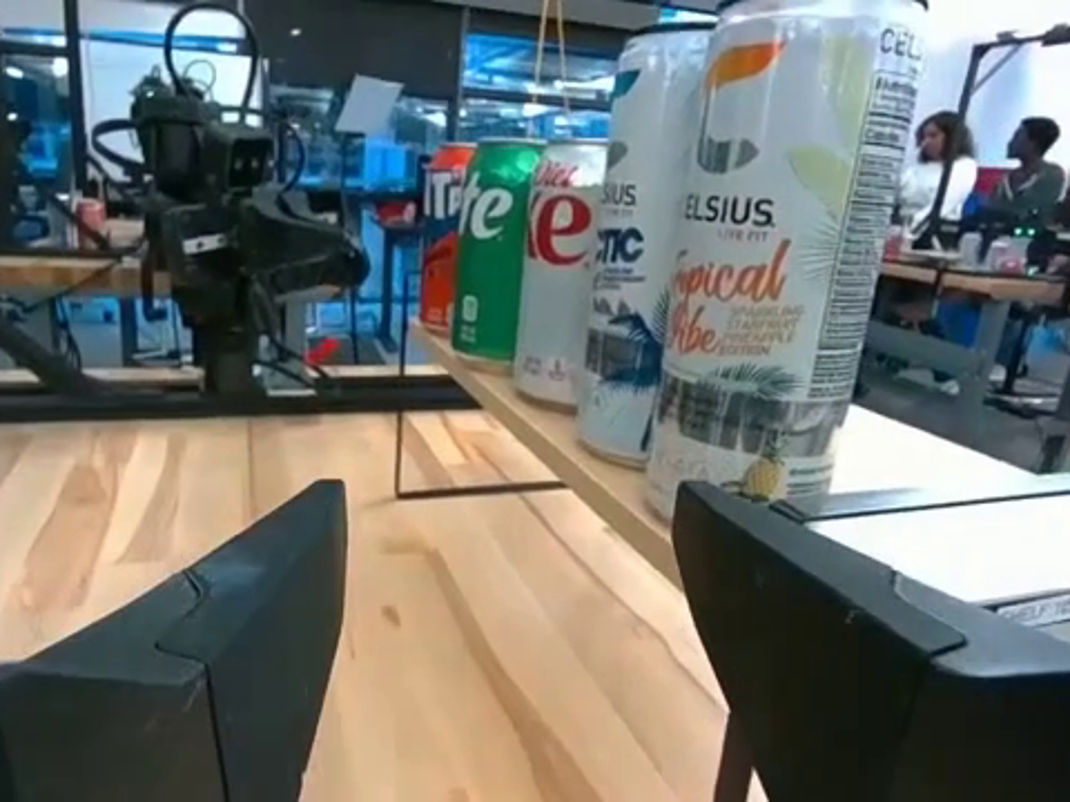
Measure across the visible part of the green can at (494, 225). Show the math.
True span ≈ 12.3 cm
Endpoints: (476, 359), (507, 139)
Span in the image = √((507 - 476)² + (359 - 139)²) = 222 px
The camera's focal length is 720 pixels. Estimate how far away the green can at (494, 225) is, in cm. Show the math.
Distance = focal length × true span / span in the image = 720 × 12.3 / 222 = 39.9 cm
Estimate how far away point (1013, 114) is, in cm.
283.4
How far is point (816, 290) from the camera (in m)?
0.21
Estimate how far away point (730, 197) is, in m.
0.21
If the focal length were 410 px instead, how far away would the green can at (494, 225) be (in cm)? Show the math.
Distance = focal length × true span / span in the image = 410 × 12.3 / 222 = 22.7 cm
